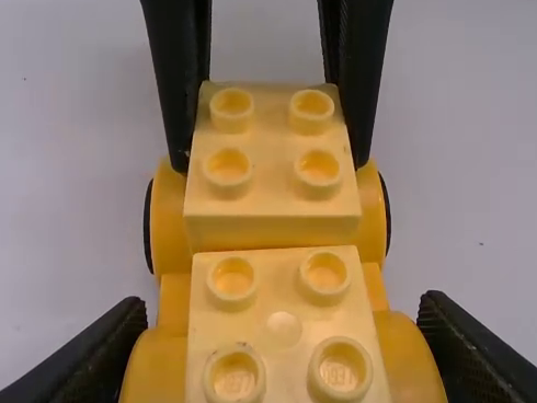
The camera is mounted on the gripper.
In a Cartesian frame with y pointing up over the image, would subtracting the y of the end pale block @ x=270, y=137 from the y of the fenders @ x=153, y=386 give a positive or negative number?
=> negative
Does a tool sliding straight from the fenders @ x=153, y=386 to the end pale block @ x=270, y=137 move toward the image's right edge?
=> yes
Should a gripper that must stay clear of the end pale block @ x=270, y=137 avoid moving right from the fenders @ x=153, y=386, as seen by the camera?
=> yes
